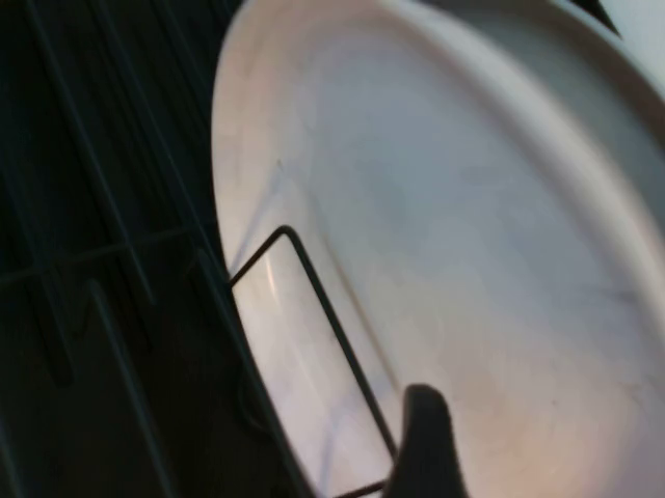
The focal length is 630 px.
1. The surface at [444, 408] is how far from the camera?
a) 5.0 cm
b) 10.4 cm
b)
